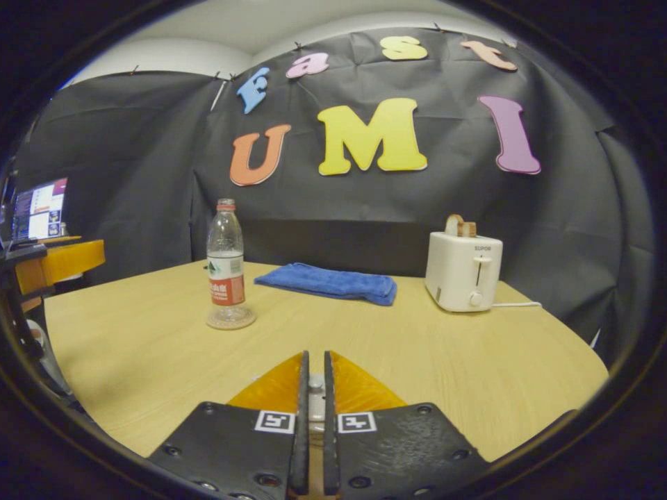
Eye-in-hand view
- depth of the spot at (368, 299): 18.6 inches
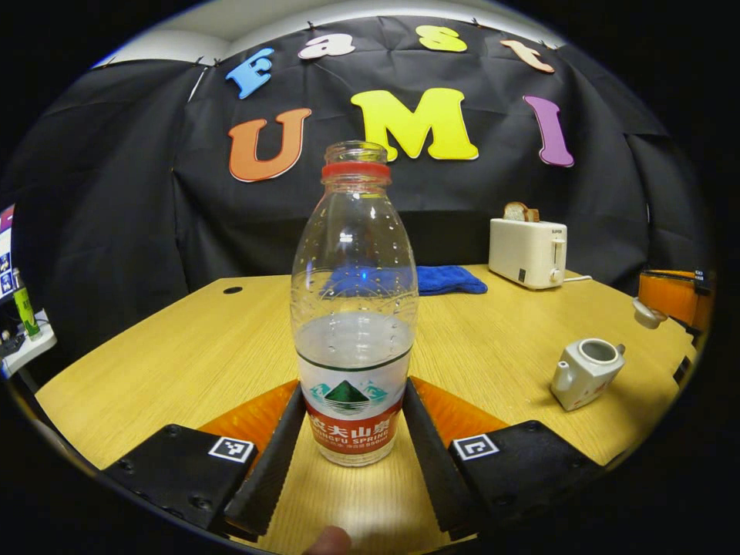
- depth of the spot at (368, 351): 3.7 inches
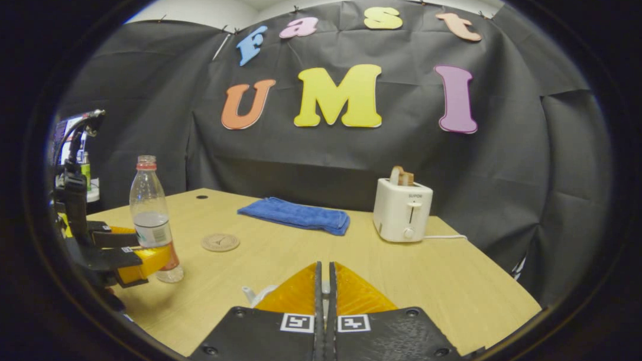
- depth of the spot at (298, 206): 27.1 inches
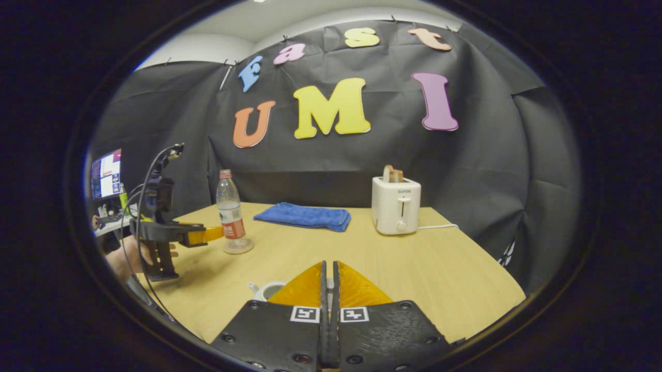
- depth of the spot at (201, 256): 12.7 inches
